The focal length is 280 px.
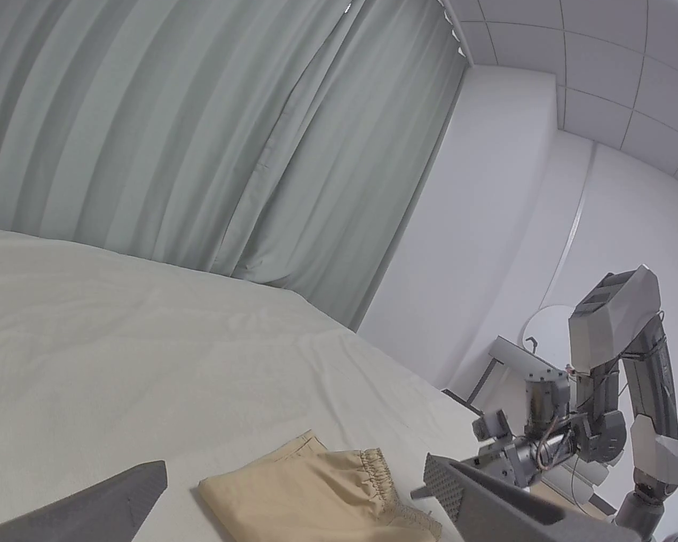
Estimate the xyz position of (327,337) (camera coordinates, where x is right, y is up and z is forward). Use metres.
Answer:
(-0.041, -0.257, 1.055)

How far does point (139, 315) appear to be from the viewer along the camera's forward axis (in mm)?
512

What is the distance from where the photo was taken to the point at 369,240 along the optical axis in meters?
2.04

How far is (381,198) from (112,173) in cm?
160.9

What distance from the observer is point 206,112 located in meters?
0.97

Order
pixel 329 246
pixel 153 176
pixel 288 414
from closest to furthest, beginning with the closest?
pixel 288 414
pixel 153 176
pixel 329 246

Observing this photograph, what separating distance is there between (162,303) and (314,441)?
21.14 inches

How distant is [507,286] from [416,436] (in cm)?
218.2

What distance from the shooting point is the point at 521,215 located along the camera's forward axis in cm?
206.0

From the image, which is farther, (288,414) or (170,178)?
(170,178)

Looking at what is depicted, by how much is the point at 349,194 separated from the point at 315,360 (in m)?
1.22

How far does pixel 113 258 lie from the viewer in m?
0.78

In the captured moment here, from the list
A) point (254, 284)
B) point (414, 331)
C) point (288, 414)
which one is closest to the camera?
point (288, 414)

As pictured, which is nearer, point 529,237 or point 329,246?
point 329,246

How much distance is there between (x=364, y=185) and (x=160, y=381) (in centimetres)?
169.5

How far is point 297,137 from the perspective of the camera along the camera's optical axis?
130.8cm

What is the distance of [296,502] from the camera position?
23.5cm

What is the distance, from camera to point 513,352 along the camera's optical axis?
1.98 meters

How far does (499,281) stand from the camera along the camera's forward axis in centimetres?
218.3

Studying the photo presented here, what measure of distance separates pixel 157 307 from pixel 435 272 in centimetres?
200.1

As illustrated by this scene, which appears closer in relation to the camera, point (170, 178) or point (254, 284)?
point (170, 178)

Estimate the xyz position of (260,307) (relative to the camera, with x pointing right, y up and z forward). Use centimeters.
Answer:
(-30.2, -13.4, 103.7)

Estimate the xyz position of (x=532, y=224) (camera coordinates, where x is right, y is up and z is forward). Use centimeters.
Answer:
(164.7, 44.9, 219.5)
